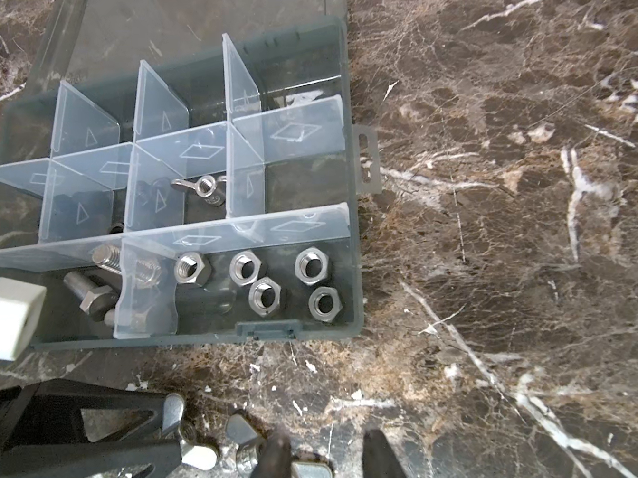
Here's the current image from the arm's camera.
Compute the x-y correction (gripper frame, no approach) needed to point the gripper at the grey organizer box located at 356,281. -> right by 18 millimetres and up by 0 millimetres
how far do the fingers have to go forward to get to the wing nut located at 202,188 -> about 188 millimetres
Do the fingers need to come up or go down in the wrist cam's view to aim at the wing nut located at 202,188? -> up
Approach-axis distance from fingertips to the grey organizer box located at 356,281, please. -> about 94 millimetres
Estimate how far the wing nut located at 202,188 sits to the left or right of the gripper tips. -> left by 94 millimetres
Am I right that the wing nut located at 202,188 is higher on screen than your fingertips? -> yes
